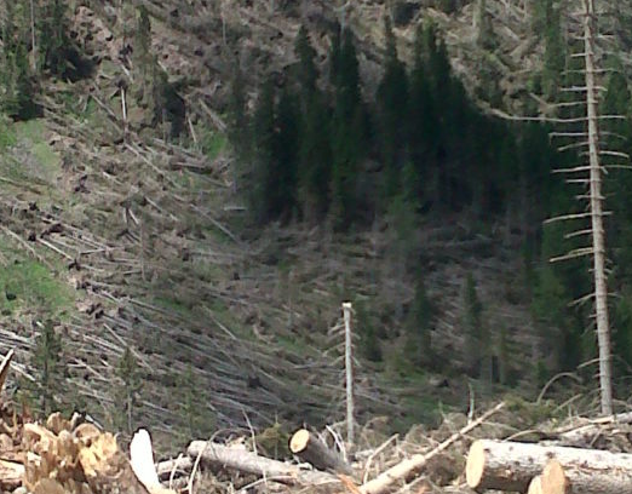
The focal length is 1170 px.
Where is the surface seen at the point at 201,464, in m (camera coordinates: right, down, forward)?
(-0.74, 1.40, 7.51)

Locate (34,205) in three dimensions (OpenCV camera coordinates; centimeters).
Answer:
(-564, -84, 2328)

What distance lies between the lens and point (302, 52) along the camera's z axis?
97.4 feet

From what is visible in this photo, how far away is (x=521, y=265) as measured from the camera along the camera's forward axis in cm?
2585

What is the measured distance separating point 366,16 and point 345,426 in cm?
2062

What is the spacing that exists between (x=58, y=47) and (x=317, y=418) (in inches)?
512

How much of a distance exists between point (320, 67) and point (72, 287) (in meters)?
11.6

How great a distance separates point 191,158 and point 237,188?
5.34 ft

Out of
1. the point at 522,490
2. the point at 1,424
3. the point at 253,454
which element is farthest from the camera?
the point at 253,454

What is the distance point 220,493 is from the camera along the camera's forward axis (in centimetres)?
680

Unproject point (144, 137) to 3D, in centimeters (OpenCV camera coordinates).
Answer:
(-404, -259, 2753)

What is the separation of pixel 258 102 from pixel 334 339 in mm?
7670

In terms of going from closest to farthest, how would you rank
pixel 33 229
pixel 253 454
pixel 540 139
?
pixel 253 454
pixel 33 229
pixel 540 139

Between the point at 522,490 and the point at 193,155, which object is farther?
the point at 193,155

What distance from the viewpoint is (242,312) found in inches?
902

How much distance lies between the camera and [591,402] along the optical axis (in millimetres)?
12295

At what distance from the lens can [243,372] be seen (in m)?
20.8

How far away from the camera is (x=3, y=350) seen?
17.9 metres

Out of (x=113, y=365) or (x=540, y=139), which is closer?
(x=113, y=365)

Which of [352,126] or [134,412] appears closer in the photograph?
[134,412]

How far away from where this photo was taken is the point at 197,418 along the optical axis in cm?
1833

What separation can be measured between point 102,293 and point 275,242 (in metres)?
5.23

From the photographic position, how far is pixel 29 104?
2628 cm
